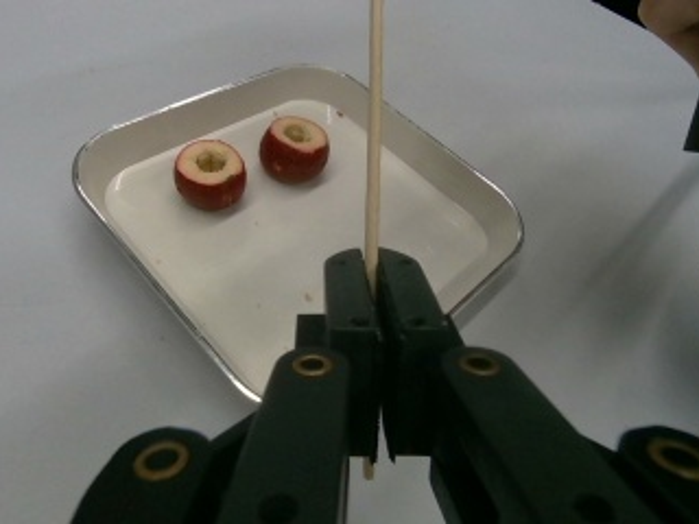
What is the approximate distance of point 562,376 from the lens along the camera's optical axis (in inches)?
7.60

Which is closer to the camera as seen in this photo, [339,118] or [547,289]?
[547,289]

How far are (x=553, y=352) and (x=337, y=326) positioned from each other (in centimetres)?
15.0

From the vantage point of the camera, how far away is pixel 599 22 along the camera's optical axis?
1.366ft

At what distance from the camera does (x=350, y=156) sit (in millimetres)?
240

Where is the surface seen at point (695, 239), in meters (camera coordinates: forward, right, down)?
(0.265, 0.185, -0.012)

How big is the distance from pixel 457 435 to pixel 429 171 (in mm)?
188

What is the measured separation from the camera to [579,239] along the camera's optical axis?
245mm

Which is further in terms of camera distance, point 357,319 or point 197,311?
point 197,311

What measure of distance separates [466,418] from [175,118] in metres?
0.196

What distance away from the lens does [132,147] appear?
201 mm

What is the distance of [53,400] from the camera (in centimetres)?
14.3

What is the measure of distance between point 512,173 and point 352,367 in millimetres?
217

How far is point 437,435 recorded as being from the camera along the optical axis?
0.246ft

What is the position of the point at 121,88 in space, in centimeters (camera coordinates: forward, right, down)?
(23.7, -11.8, -9.0)

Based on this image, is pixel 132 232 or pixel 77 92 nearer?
pixel 132 232

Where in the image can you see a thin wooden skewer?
(376, 132)

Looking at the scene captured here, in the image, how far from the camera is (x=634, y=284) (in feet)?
0.767
